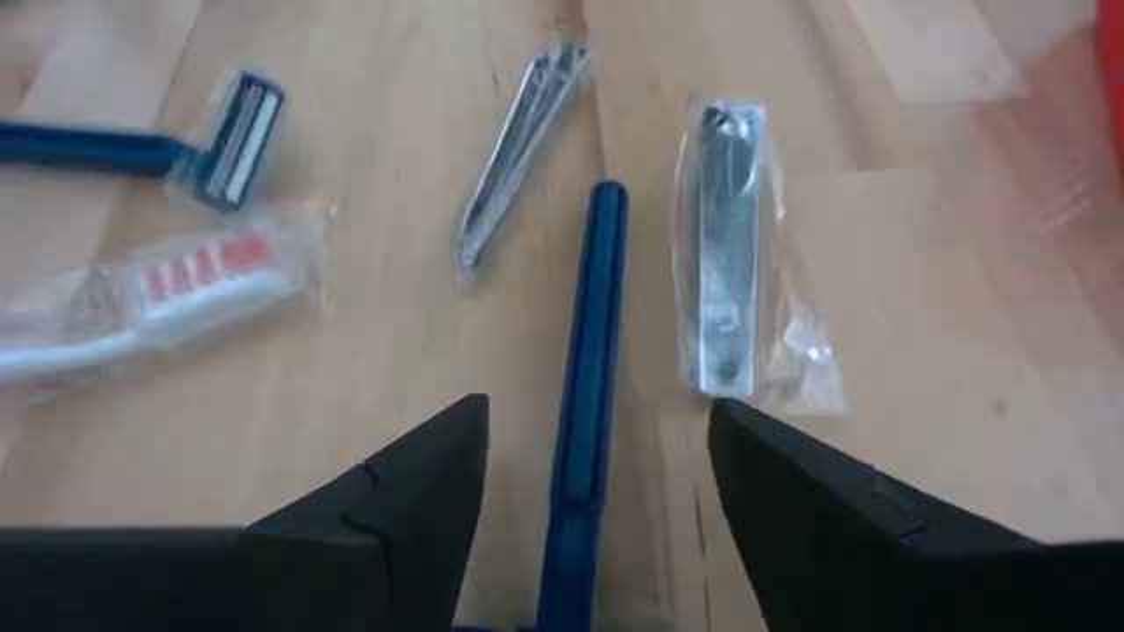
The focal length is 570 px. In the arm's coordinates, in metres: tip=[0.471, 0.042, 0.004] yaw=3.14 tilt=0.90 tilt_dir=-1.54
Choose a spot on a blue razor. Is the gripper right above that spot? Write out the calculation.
Blue razor: pixel (580, 404)
Where the gripper would land: (610, 427)
Offset right in the image ≈ -0.006 m
Offset up in the image ≈ 0.005 m
Image right, in the arm's axes = (cos(yaw), sin(yaw)) = (cos(3.14), sin(3.14)) = (-1.000, 0.002)
Image up, in the arm's axes = (-sin(yaw), cos(yaw)) = (-0.002, -1.000)
Move = offset right · image right + offset up · image up = -0.006 · (-1.000, 0.002) + 0.005 · (-0.002, -1.000) = (0.006, -0.005) m
Goal = tip + move = (0.471, 0.042) + (0.006, -0.005) = (0.477, 0.037) m
Distance to move = √(0.006² + (-0.005)²) = 0.008 m
Lined up (within 0.02 m)? 0.008 < 0.02, so yes
